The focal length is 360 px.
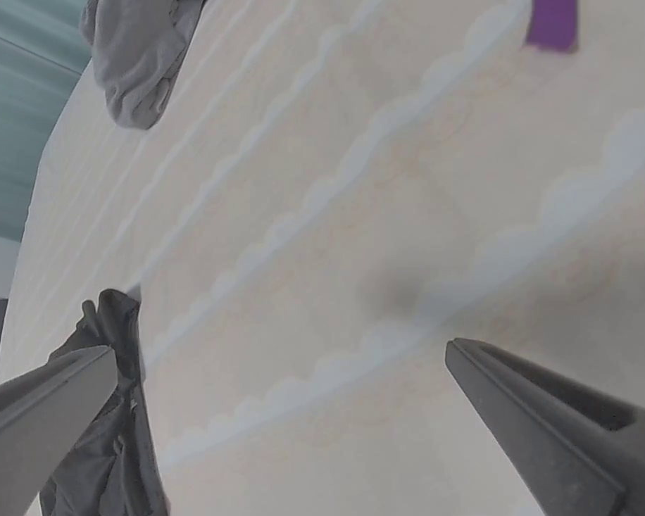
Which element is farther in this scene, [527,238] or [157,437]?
[157,437]

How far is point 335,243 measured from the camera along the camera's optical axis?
16.8cm

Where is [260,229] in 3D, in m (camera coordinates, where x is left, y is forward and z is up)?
(0.034, 0.204, 0.015)

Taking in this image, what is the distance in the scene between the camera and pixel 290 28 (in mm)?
221

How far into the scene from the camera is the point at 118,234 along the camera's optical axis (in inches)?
14.15

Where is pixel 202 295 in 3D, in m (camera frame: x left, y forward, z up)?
(0.076, 0.231, -0.026)

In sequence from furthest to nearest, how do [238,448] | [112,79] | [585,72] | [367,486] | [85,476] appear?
[112,79] > [85,476] > [238,448] > [367,486] > [585,72]

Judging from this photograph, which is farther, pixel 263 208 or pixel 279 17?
pixel 279 17

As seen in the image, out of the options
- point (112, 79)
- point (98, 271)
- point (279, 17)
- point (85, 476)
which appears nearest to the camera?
point (279, 17)

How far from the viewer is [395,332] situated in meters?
0.142

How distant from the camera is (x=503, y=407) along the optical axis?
0.257ft

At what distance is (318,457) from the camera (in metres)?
0.154

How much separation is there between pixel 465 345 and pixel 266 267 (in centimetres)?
12.0

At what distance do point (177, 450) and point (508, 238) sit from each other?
226mm

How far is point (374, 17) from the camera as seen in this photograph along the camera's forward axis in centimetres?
17.1

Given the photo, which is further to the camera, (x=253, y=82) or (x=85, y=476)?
(x=85, y=476)

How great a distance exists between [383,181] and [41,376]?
0.139 metres

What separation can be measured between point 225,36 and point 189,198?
163mm

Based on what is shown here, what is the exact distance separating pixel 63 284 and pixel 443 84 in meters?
0.576

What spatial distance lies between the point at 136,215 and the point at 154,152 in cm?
6.8

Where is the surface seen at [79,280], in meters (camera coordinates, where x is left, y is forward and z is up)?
(0.322, 0.431, -0.044)

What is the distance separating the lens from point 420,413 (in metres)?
0.131

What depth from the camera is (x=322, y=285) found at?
169 mm
